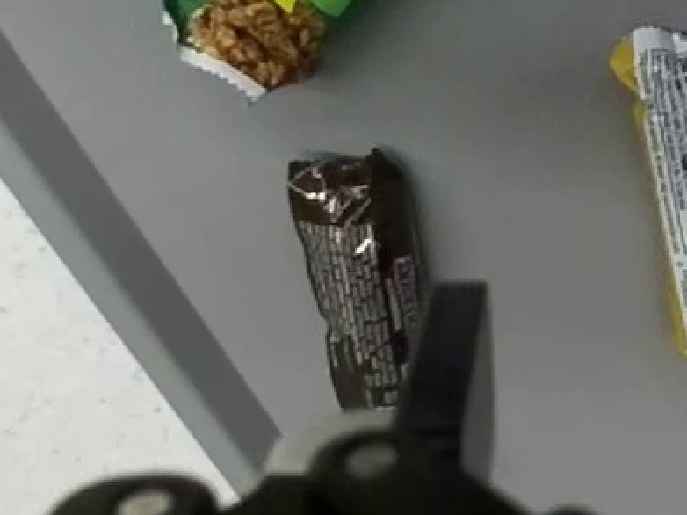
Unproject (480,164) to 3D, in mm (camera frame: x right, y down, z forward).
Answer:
(44, -30, 408)

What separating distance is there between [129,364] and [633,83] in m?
0.213

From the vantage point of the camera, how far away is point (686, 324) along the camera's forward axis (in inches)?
15.70

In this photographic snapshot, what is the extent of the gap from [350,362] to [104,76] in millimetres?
117

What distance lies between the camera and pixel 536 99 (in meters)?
0.392

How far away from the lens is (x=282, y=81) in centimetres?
38.4

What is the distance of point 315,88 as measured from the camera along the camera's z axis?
40.2 centimetres

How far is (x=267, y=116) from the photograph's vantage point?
410 mm

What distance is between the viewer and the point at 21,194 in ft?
1.378

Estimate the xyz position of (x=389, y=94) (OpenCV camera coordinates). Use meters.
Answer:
(0.014, -0.051, 0.399)

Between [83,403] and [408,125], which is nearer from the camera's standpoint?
[408,125]

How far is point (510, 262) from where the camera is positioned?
1.404 feet

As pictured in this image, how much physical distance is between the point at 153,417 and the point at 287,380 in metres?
0.055

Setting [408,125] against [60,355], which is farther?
[60,355]

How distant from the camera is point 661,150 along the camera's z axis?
364mm

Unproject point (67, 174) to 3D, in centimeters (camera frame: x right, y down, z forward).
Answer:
(-8.3, -2.6, 42.3)

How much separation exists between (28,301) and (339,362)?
112 millimetres

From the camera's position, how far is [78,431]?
0.500m

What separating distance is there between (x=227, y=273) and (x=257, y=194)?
3.4 centimetres

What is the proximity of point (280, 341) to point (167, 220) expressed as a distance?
59 mm
